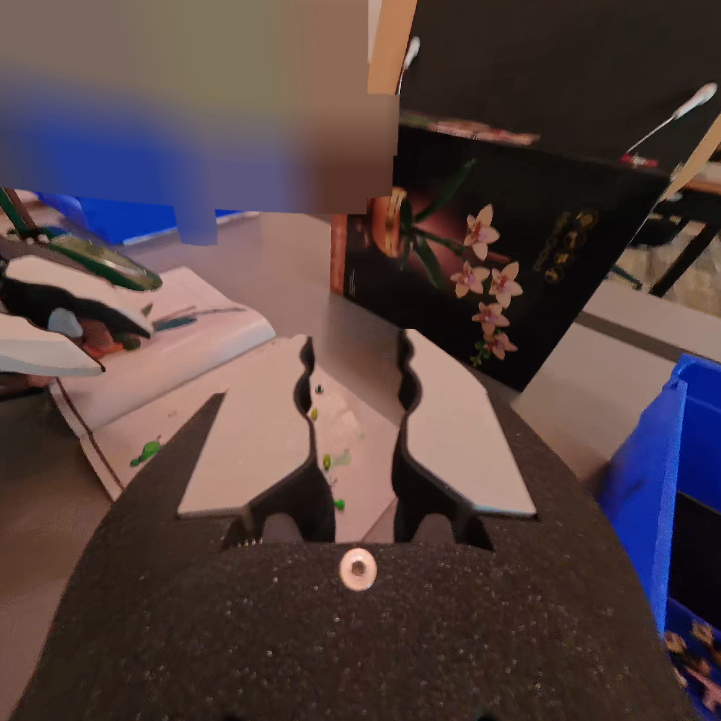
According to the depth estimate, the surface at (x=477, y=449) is 0.07 m from the camera.
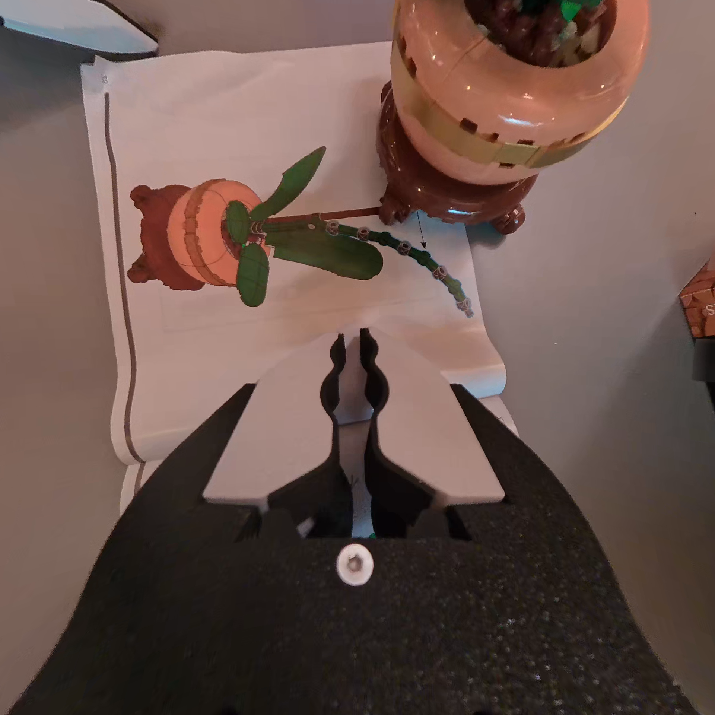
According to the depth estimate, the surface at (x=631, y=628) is 0.05 m from the camera.
